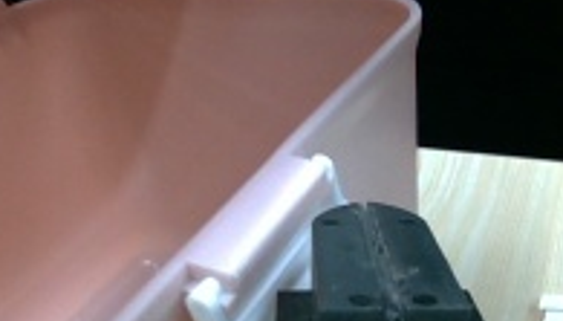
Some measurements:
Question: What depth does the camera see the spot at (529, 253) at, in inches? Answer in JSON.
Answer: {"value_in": 10.7}

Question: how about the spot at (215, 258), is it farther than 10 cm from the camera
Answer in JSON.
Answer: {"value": false}

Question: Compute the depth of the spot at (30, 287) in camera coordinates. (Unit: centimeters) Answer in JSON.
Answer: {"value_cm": 26.5}

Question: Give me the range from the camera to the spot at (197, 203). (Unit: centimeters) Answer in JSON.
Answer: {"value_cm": 29.8}

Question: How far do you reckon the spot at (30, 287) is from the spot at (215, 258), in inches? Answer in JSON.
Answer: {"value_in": 8.2}

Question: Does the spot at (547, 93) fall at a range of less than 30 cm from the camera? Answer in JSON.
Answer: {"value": false}

